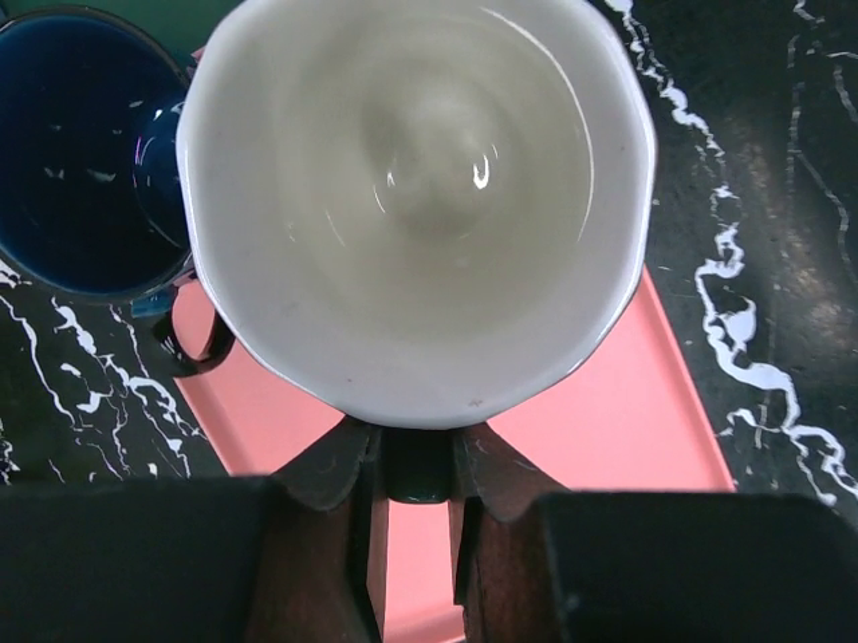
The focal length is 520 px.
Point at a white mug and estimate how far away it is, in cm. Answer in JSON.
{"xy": [335, 130], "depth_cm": 10.1}
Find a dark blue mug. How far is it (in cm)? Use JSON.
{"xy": [94, 227], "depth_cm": 20.6}
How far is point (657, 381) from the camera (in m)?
0.240
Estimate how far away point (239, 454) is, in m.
0.268
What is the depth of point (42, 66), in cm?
16.6
